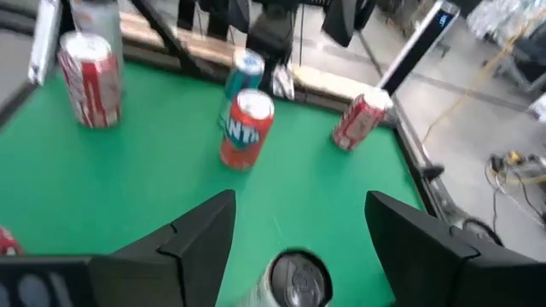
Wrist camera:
how far sideways is the orange Fanta can located at (x=246, y=128) from the tool tip
A. left 0.055 m B. right 0.055 m
Answer: A.
The orange Fanta can located at (x=246, y=128): how far in front of the fingers, along the direction the hand points?
A. 0.282 m B. 0.485 m
Answer: A.
